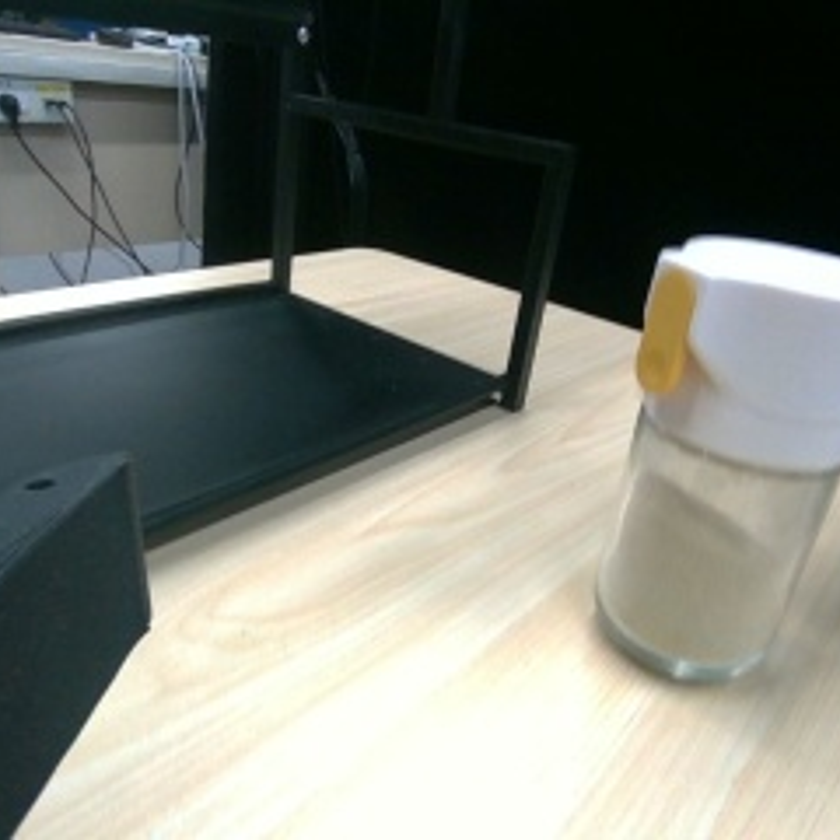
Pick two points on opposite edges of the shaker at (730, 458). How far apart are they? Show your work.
Physical size ≈ 5.2 cm
Endpoints: (639, 428), (831, 493)
Size in the image = √((831 − 639)² + (493 − 428)²) = 203 px
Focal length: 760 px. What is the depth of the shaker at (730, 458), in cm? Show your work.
Depth = focal length × physical size ÷ size in the image = 760 × 5.2 ÷ 203 = 19.5 cm
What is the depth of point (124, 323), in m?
0.428
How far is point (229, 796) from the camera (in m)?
0.175
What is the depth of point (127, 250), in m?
1.638
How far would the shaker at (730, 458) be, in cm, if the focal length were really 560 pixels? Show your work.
Depth = focal length × physical size ÷ size in the image = 560 × 5.2 ÷ 203 = 14.3 cm
